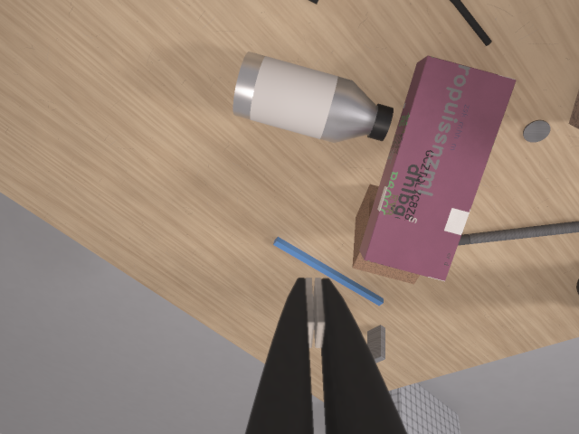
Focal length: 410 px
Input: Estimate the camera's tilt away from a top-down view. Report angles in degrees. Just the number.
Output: 42
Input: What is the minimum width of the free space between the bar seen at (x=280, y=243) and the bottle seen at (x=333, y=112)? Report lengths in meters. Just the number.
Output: 0.169
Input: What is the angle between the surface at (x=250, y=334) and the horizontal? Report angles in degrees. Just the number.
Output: 0
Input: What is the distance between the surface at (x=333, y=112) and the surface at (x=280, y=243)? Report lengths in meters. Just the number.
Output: 0.213
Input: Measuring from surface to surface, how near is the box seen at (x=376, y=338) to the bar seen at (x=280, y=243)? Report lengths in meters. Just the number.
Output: 0.052
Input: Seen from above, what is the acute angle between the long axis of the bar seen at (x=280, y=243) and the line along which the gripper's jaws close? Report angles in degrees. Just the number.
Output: 32
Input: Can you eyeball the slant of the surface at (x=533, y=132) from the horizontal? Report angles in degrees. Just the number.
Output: 0
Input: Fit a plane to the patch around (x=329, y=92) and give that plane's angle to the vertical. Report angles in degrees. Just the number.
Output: 38
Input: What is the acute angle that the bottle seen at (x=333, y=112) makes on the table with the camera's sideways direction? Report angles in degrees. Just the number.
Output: 12
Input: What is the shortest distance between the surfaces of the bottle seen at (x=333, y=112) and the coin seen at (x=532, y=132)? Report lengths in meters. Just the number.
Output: 0.123
